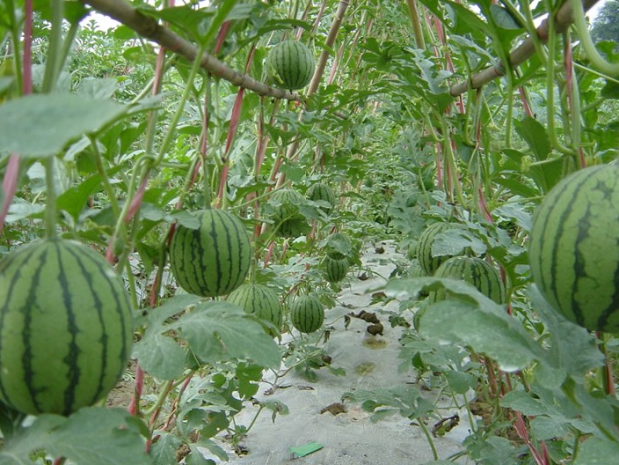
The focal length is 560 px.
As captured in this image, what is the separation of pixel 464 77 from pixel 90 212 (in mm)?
1761

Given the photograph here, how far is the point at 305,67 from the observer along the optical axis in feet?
7.72

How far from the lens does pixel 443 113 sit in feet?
6.66

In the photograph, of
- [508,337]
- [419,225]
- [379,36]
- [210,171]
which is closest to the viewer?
[508,337]

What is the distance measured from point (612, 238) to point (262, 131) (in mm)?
1703

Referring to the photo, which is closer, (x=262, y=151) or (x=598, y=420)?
(x=598, y=420)

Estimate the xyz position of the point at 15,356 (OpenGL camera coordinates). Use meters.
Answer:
(-0.34, -0.14, -0.64)

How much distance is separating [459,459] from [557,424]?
57.9 inches

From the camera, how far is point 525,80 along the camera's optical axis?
1.42m

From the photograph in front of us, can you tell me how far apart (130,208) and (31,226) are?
2557 mm

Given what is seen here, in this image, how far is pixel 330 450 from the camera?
2813mm

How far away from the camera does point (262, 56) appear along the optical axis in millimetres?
2253

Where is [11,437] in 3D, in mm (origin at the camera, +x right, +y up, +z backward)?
(-393, -270, -737)

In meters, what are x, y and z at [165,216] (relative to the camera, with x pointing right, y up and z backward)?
(-0.31, 0.04, -1.22)

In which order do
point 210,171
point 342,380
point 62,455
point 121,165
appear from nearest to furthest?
point 62,455
point 121,165
point 210,171
point 342,380

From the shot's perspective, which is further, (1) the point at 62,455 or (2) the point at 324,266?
(2) the point at 324,266

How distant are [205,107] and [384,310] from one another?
380 cm

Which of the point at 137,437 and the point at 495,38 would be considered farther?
the point at 495,38

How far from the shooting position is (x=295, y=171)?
8.30ft

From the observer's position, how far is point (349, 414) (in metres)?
3.28

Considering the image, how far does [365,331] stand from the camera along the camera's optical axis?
4.67m

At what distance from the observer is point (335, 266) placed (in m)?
3.81

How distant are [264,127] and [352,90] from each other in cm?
61
